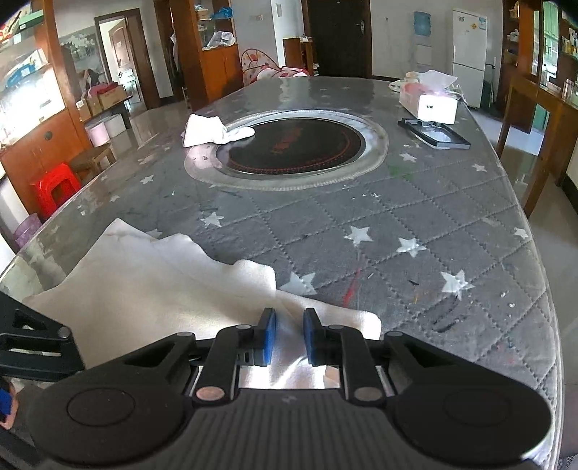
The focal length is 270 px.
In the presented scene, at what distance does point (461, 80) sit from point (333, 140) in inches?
144.60

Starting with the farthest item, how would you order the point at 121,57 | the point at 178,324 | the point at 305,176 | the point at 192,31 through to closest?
the point at 121,57 → the point at 192,31 → the point at 305,176 → the point at 178,324

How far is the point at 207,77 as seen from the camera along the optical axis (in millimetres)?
2668

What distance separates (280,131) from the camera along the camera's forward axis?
426mm

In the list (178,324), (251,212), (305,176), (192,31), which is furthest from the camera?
(192,31)

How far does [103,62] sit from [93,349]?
496.6 centimetres

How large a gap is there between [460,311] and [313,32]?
458.5 cm

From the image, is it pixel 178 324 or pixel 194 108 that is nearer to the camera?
pixel 178 324

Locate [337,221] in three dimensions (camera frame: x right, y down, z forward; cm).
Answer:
(4.5, -2.5, 24.1)

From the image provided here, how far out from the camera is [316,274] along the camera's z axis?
20.0 cm

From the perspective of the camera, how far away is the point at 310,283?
0.642 ft

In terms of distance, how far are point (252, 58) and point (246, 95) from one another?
125.10 inches

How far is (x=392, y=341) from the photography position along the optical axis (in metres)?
0.080

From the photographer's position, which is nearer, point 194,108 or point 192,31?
point 192,31

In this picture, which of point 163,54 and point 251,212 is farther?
point 163,54

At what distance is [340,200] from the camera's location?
0.866ft

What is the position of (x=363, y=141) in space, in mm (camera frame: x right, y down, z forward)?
(113, -162, 368)

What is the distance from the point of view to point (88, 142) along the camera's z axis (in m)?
1.583

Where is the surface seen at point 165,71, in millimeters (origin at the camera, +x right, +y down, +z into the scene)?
(-2037, -2935, 3363)

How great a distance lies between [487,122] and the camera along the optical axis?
2.309 meters

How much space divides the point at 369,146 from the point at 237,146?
20.2 centimetres

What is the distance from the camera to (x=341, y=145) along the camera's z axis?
0.363 meters

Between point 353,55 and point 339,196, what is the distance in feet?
14.123
